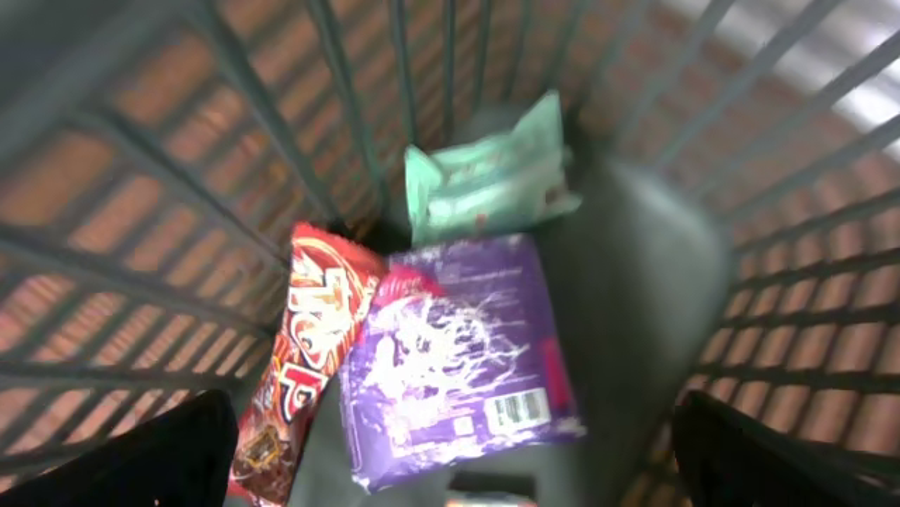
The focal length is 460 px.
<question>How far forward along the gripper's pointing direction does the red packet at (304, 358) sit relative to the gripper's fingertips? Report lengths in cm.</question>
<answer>Roughly 13.4 cm ahead of the tips.</answer>
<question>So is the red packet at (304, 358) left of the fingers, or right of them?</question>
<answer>Hmm, left.</answer>
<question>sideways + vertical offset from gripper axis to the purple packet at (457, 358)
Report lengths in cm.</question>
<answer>Move the gripper 0.3 cm right and 8.8 cm down.</answer>
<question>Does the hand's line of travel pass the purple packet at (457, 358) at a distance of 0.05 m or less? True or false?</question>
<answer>False.</answer>
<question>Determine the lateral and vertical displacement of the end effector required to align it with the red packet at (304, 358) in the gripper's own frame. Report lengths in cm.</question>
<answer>In gripper coordinates, pointing the fingers straight at the red packet at (304, 358) calls for a shift of 8.3 cm left and 9.3 cm down.</answer>
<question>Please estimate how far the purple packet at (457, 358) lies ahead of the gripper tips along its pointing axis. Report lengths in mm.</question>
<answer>Close to 128 mm.</answer>
